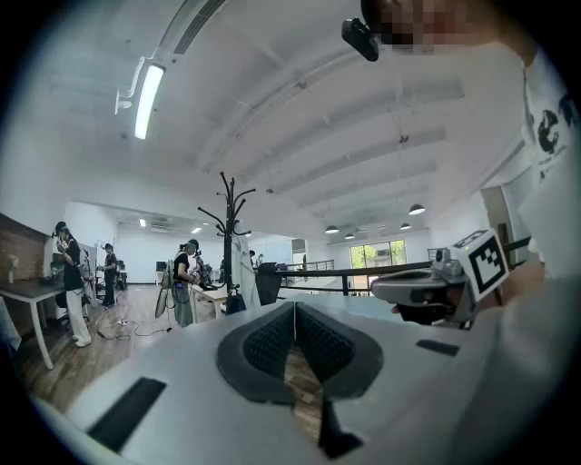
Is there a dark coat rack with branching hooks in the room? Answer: Yes, near the middle.
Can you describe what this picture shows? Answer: A fisheye view across a light-coloured tabletop in a large white room, with dark gripper fingers in front, a person holding a device with a black-and-white marker at the right, and other people standing near tables in the background.
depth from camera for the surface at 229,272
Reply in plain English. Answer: The surface at 229,272 sits about 2.5 ft away.
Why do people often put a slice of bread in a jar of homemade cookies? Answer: To keep the cookies soft.
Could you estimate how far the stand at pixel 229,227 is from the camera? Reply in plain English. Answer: About 2.6 ft.
